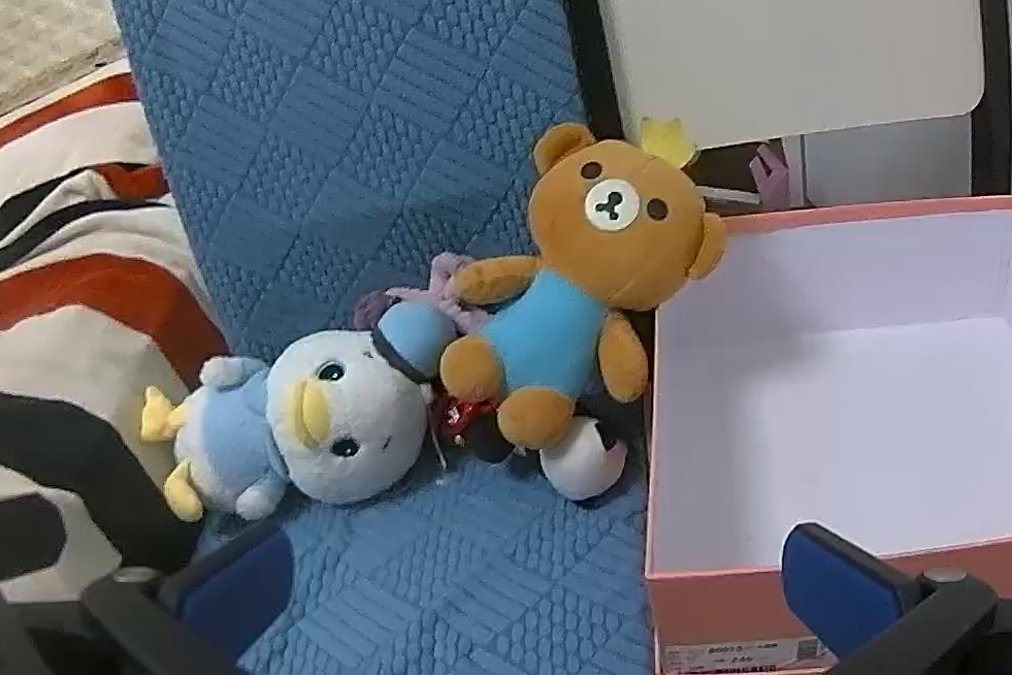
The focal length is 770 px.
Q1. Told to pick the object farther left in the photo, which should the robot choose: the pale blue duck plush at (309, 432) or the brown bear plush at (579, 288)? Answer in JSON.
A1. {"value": "the pale blue duck plush"}

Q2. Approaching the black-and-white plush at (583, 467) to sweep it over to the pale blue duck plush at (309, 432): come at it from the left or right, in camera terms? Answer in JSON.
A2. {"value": "right"}

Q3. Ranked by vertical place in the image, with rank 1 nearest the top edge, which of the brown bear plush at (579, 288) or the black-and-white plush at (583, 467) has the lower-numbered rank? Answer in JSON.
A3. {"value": "the brown bear plush"}

